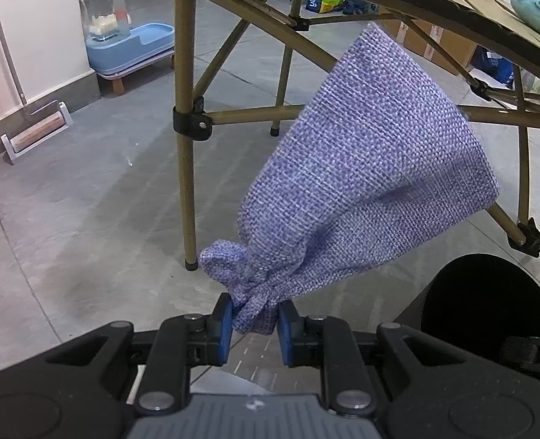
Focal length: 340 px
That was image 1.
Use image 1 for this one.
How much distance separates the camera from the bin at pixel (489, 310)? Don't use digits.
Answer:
thirty-five centimetres
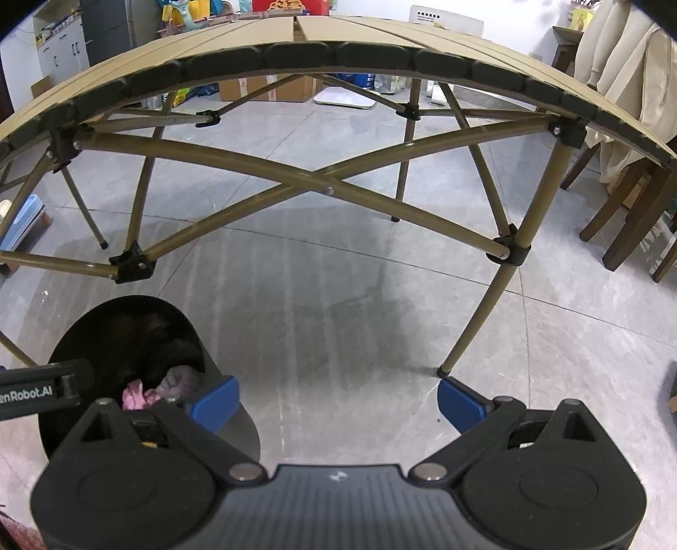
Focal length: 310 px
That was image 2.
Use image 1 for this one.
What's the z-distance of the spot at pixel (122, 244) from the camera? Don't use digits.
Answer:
fifty-nine centimetres
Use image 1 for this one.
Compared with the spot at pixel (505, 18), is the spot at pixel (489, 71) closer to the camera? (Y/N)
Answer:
N
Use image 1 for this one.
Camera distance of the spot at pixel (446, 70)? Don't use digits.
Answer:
one hundred thirty-seven centimetres
